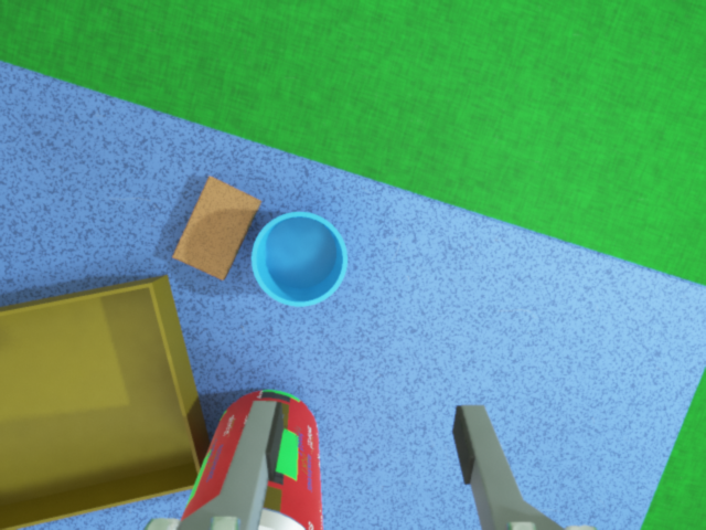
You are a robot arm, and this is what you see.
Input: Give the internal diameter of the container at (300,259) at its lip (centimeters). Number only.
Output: 5
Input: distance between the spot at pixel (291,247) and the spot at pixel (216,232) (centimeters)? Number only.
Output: 5
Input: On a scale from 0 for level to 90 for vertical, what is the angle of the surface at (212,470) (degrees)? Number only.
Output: 89
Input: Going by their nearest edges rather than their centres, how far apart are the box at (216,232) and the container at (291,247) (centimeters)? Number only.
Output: 1
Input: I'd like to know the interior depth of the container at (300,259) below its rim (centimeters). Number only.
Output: 3
